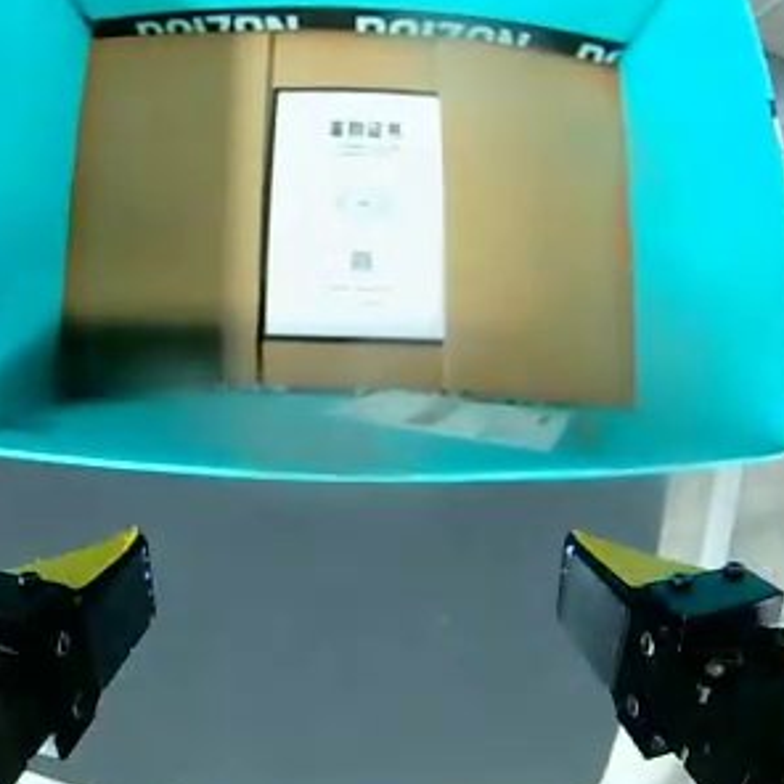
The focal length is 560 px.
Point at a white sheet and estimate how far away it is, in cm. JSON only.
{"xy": [358, 215], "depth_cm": 34.7}
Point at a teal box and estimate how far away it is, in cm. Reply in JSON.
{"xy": [303, 430], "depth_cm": 23.6}
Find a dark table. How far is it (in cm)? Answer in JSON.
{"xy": [303, 700], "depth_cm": 35.2}
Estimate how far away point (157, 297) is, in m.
0.34
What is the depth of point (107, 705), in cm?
34.9
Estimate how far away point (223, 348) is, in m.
0.34
